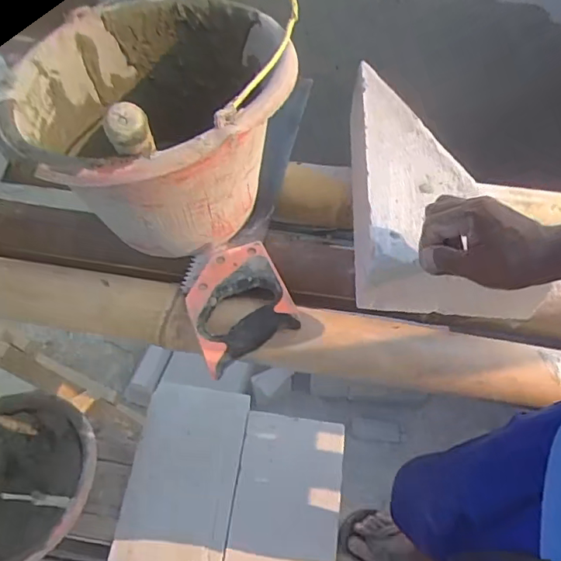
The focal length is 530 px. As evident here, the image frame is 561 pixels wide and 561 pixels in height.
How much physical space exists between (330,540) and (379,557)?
0.307ft

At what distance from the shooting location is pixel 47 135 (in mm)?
559

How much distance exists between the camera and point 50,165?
0.457 m

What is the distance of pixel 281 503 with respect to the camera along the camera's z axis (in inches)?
40.89

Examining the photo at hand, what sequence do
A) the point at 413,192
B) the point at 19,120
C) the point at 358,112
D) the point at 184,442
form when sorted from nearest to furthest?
the point at 19,120 < the point at 413,192 < the point at 358,112 < the point at 184,442

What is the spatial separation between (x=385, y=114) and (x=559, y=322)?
32.5 centimetres

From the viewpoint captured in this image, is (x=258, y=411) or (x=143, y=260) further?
(x=258, y=411)

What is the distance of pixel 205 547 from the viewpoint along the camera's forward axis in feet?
3.174

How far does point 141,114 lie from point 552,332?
1.704 ft

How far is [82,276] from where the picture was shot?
630mm

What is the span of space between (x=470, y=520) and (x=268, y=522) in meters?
0.572

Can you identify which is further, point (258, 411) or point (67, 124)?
point (258, 411)

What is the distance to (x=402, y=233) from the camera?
548 mm

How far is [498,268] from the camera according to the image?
17.23 inches

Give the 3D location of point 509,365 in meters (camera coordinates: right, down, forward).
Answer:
(0.249, 0.093, 0.583)

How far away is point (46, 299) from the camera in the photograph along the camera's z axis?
0.589m

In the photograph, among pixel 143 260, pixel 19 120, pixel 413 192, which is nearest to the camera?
pixel 19 120

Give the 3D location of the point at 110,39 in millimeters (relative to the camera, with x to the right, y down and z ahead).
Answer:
(-197, -279, 602)

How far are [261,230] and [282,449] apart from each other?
0.564 metres

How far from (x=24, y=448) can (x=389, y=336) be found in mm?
773

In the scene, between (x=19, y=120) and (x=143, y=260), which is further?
(x=143, y=260)

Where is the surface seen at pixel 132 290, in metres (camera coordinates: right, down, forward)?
(-0.171, 0.011, 0.609)

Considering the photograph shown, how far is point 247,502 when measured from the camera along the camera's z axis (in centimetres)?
103.3
